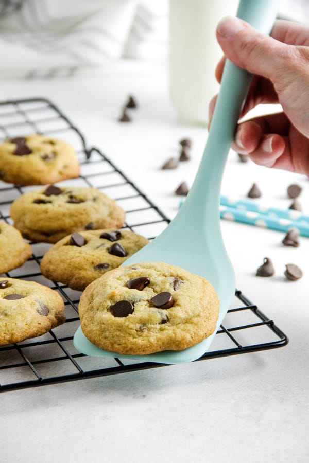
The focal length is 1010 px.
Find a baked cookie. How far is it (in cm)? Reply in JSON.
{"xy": [148, 308], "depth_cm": 53.8}
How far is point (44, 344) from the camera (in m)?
0.564
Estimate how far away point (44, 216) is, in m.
0.664
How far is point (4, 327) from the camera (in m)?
0.540
